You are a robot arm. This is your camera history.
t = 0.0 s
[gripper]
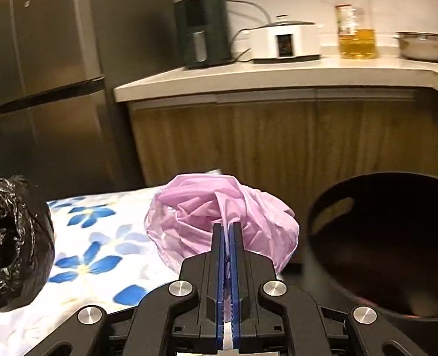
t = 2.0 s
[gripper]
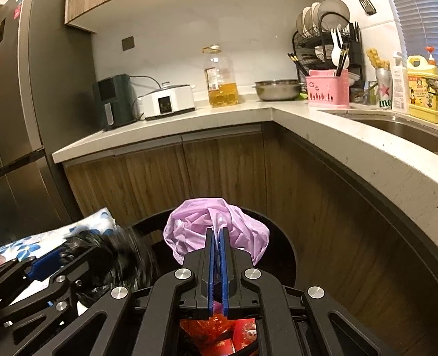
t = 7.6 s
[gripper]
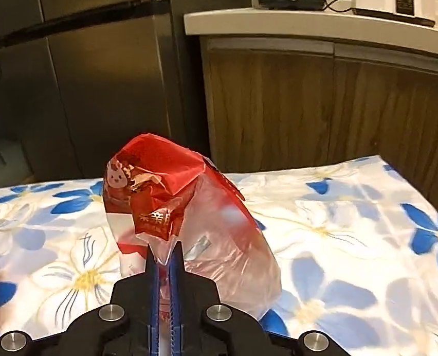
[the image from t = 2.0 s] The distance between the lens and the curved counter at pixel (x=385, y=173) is 16.4 cm.
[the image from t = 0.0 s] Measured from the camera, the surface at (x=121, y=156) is 97.2 cm away.
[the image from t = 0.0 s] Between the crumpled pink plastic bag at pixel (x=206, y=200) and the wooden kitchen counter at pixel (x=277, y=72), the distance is 68.8 cm.
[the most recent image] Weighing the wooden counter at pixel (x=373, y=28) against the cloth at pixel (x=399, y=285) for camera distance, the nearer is the cloth.
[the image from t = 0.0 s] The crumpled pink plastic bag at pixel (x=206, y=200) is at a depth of 14.1 cm.
